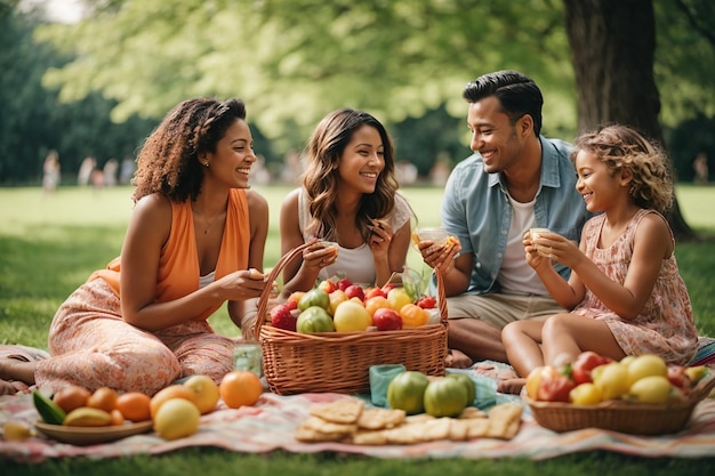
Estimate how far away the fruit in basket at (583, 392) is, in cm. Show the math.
Opposite edges: (569, 394), (602, 394)
Actual size ≈ 15.2 cm
Size in the image = 602 - 569 = 33 px
Focal length ≈ 830 px
Depth = focal length * actual size / size in the image = 830 * 15.2 / 33 = 382.3 cm
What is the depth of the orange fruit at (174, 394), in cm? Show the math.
Opposite edges: (149, 410), (193, 393)
Actual size ≈ 23.6 cm
Size in the image = sqrt((193 - 149)^2 + (410 - 393)^2) = 47 px
Depth = focal length * actual size / size in the image = 830 * 23.6 / 47 = 416.8 cm
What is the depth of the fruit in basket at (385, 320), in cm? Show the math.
Opposite edges: (372, 320), (402, 320)
Actual size ≈ 17.2 cm
Size in the image = 402 - 372 = 30 px
Depth = focal length * actual size / size in the image = 830 * 17.2 / 30 = 475.9 cm
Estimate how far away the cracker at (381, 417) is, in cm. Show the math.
Opposite edges: (358, 418), (405, 418)
Actual size ≈ 22.6 cm
Size in the image = 405 - 358 = 47 px
Depth = focal length * actual size / size in the image = 830 * 22.6 / 47 = 399.1 cm
